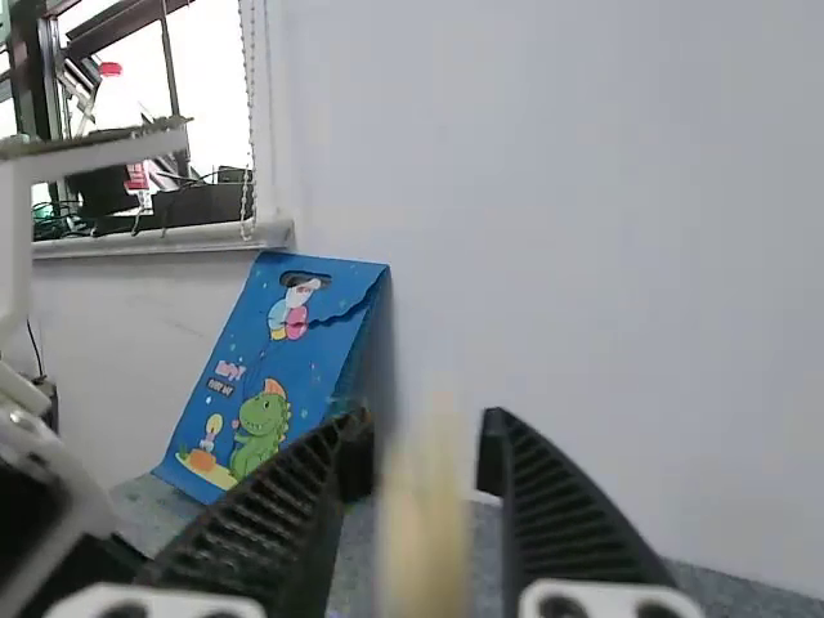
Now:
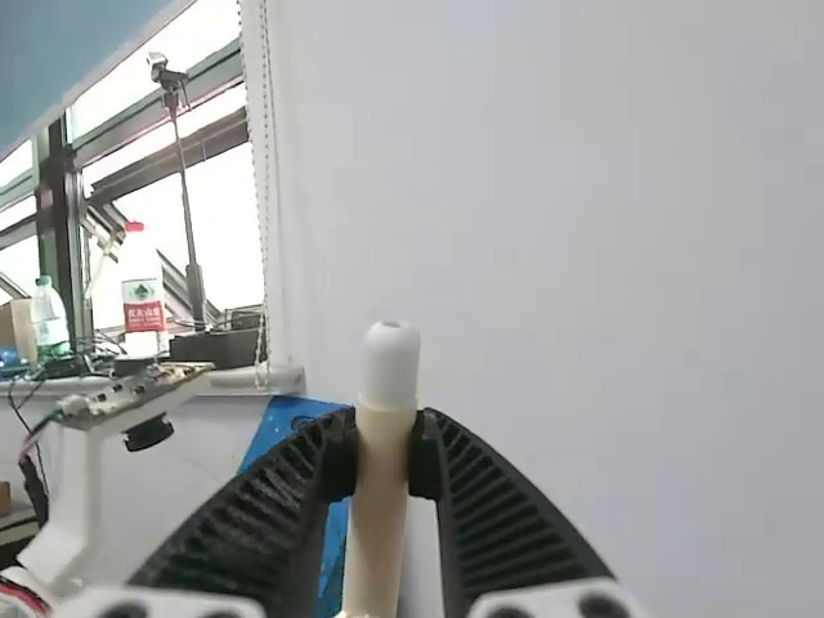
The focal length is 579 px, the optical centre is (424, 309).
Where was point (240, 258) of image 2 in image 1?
[226, 112]
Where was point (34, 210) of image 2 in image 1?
[7, 67]
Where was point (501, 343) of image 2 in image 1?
[509, 187]
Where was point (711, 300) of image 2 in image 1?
[755, 129]
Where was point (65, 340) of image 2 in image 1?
[47, 204]
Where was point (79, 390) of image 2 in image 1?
[58, 250]
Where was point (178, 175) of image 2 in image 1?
[158, 22]
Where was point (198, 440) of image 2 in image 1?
[181, 300]
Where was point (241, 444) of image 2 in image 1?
[228, 303]
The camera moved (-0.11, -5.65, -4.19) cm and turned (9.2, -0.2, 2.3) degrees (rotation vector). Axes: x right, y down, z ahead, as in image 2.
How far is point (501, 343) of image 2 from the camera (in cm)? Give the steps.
Same point in image 1: (509, 187)
Lens distortion: small
Corrected for the turn = (509, 187) rotated by (-9.2, 0.2, -2.3) degrees = (506, 278)
Disparity in y = 278 - 343 = -65 px
Pixels from centre = 278 - 309 = -31 px
Depth = (focal length * move down - pixels from centre * move ahead) / disparity = (579 * (-5.65) - (-31) * (-4.19)) / (-65) = (-3271.35 - 129.89) / (-65) = -3401.24 / (-65) = 52.3 cm
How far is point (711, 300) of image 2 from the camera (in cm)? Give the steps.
Same point in image 1: (755, 129)
Lens distortion: small
Corrected for the turn = (755, 129) rotated by (-9.2, 0.2, -2.3) degrees = (740, 214)
Disparity in y = 214 - 300 = -86 px
Pixels from centre = 214 - 309 = -95 px
Depth = (focal length * move down - pixels from centre * move ahead) / disparity = (579 * (-5.65) - (-95) * (-4.19)) / (-86) = (-3271.35 - 398.05) / (-86) = -3669.4 / (-86) = 42.7 cm
